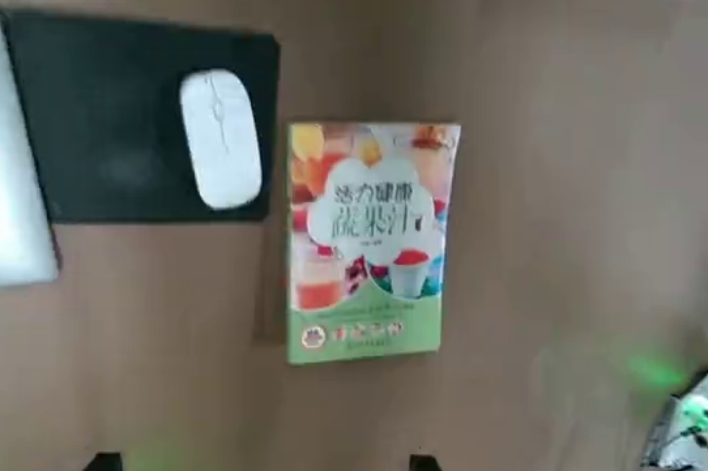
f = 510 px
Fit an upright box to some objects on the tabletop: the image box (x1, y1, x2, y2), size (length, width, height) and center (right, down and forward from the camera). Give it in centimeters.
colorful book: [287, 123, 460, 364]; [23.6, 17.1, 4.2]; [1.6, 1.2, 52.4] cm

